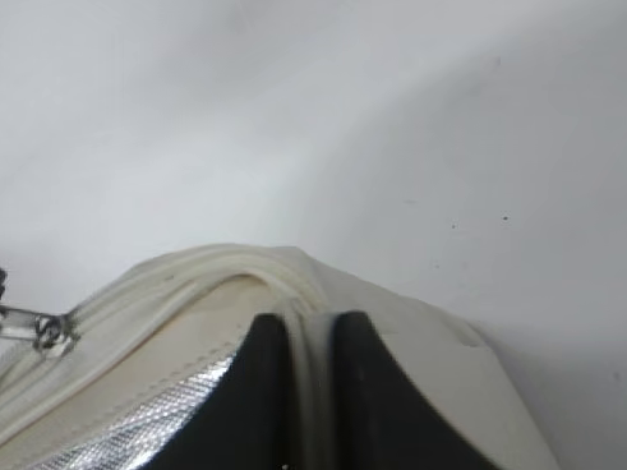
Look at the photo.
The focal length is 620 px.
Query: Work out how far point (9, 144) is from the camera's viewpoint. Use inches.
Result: 16.9 inches.
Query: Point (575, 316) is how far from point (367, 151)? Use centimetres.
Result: I'd say 11.3 centimetres.
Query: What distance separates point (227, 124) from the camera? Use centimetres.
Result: About 33.1 centimetres.
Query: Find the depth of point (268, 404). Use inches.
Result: Estimated at 3.4 inches.
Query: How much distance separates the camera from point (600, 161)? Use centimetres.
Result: Looks like 23.1 centimetres.
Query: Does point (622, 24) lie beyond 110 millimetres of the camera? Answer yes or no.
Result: Yes.
